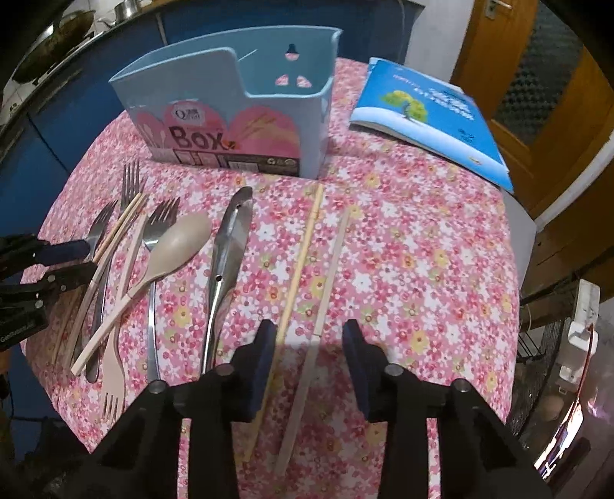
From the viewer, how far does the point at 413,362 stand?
0.396 feet

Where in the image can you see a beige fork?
(113, 380)

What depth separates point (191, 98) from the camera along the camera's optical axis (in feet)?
0.37

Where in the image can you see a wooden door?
(537, 96)

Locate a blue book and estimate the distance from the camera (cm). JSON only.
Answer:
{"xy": [434, 115], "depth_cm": 21.3}

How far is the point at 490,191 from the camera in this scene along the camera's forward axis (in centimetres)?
17.8

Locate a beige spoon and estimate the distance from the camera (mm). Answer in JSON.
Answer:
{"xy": [177, 246], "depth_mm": 141}

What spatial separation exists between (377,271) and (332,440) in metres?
0.10

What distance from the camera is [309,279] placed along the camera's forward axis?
0.14 m

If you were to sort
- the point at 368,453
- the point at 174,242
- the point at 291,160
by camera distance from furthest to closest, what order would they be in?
1. the point at 291,160
2. the point at 174,242
3. the point at 368,453

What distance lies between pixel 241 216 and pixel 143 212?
0.10 meters

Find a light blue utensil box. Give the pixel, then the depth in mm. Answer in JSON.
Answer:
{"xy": [230, 96], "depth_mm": 113}

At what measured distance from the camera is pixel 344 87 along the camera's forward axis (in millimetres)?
244

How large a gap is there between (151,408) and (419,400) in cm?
8.7

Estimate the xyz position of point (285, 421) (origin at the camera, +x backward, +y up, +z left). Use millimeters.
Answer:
(-110, -85, 12)

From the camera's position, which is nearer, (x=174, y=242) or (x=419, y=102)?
(x=174, y=242)

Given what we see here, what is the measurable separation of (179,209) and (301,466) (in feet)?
0.65

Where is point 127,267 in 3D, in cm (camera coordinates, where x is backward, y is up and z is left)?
(-13.9, -0.1, 13.4)

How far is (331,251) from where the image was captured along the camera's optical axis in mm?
148

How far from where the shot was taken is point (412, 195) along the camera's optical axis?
0.18 meters

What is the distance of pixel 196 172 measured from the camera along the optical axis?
178mm

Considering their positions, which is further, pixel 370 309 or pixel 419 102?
pixel 419 102

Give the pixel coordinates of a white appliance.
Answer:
(580, 330)
